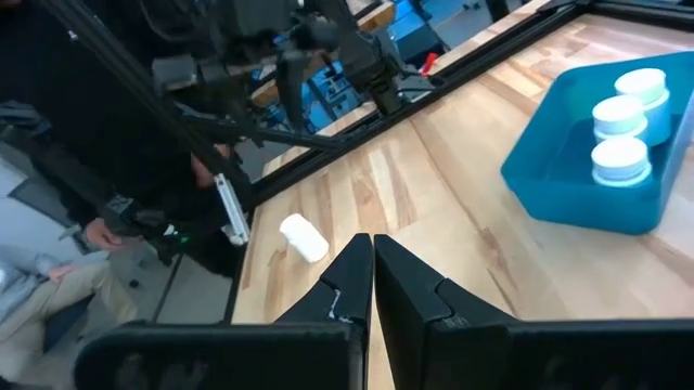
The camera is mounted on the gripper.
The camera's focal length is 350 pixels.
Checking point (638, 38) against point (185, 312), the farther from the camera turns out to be point (185, 312).
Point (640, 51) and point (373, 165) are 40.7 cm apart.
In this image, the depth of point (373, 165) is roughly 63.3 cm.
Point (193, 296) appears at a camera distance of 238.3 cm.
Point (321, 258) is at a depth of 52.1 cm.
